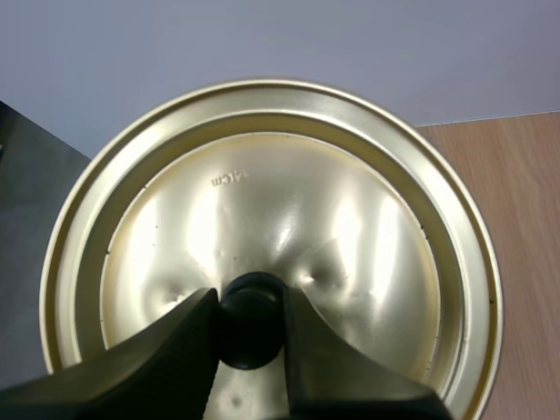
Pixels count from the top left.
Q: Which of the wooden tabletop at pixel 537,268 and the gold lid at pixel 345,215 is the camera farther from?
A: The wooden tabletop
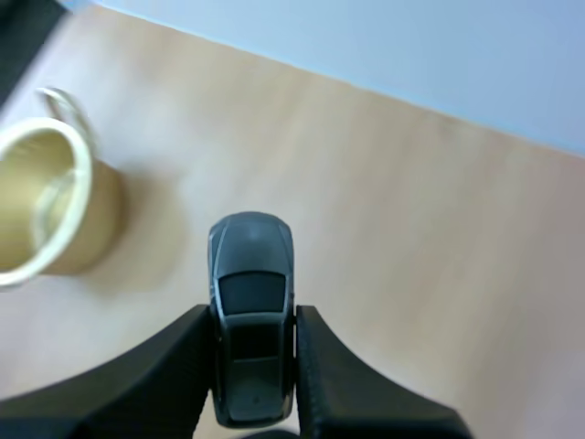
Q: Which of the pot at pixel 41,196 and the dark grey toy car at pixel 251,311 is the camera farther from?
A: The pot
